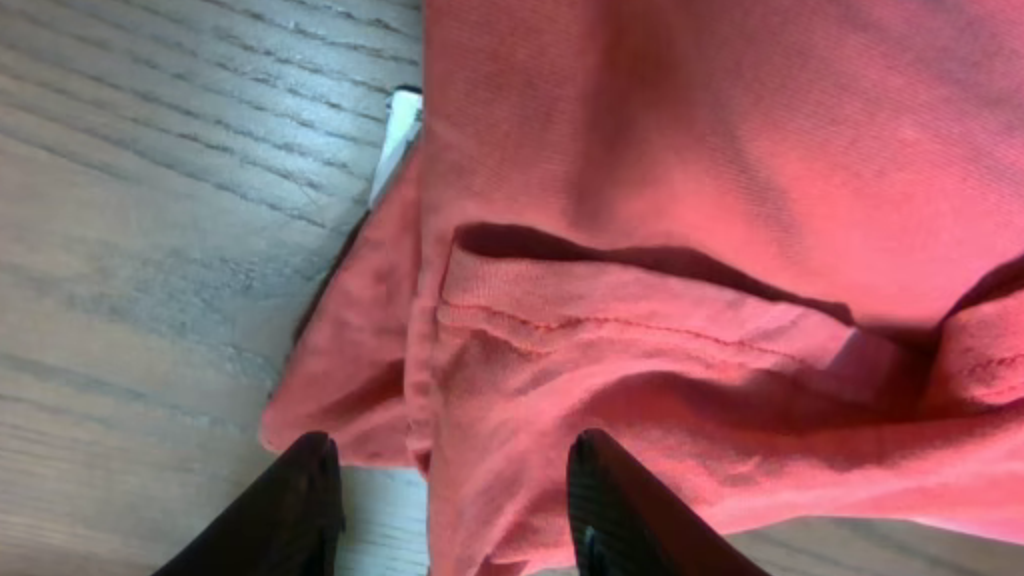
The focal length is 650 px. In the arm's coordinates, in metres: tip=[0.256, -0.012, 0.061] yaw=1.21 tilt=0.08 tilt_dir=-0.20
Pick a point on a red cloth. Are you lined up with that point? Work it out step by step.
Red cloth: at (723, 247)
Where the gripper would land: (448, 245)
Gap right in the image ≈ 0.062 m
Gap up in the image ≈ 0.001 m
Image right, in the arm's axes = (cos(yaw), sin(yaw)) = (cos(1.21), sin(1.21)) = (0.353, 0.936)
Image up, in the arm's axes = (-sin(yaw), cos(yaw)) = (-0.936, 0.353)
Move = gap right × image right + gap up × image up = 0.062 × (0.353, 0.936) + 0.001 × (-0.936, 0.353) = (0.021, 0.058) m
New position = tip + move = (0.256, -0.012) + (0.021, 0.058) = (0.277, 0.046) m
Length of the move = √(0.021² + 0.058²) = 0.062 m
Lined up (within 0.02 m)? 0.062 ≥ 0.02, so no
